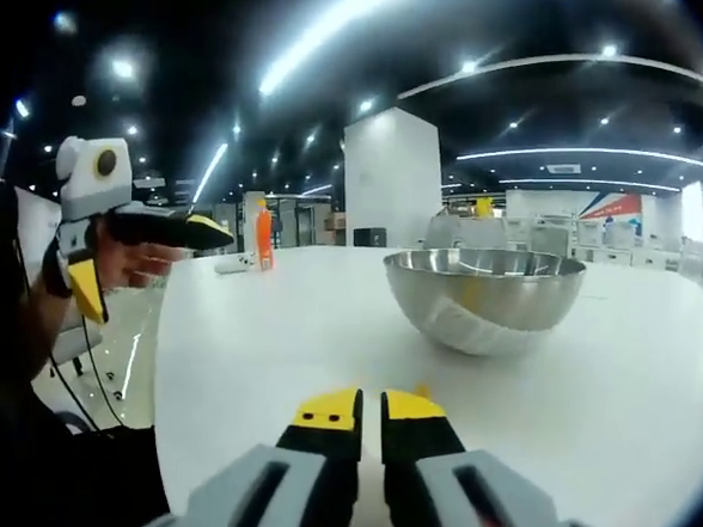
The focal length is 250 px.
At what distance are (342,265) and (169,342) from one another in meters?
0.678

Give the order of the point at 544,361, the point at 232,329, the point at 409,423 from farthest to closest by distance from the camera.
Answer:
1. the point at 232,329
2. the point at 544,361
3. the point at 409,423

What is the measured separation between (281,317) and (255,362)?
5.60 inches

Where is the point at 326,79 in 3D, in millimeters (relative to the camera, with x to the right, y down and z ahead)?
(-360, -2325, 2563)

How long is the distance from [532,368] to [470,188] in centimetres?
664.6

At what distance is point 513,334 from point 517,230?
237.0 cm

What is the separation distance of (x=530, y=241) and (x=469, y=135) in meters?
2.920

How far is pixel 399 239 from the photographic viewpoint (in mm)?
3013

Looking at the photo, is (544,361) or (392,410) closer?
(392,410)

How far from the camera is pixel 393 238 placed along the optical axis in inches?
121.25

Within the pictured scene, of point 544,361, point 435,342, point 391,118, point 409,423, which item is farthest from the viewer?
point 391,118

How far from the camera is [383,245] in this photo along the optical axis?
3044mm

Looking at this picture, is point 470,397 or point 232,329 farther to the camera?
point 232,329

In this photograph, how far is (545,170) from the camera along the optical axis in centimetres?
460.1

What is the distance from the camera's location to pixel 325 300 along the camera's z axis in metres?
0.467

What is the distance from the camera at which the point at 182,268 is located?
102.6cm

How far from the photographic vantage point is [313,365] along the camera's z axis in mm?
238

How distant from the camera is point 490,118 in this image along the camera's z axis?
3.128 metres

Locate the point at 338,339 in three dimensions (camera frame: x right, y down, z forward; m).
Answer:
(-0.016, 0.093, 0.298)

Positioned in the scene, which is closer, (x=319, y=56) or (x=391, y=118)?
(x=319, y=56)

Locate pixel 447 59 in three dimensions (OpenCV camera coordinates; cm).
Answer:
(102.0, -234.3, 200.2)

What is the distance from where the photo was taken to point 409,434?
0.073m

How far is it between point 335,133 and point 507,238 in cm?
344.4
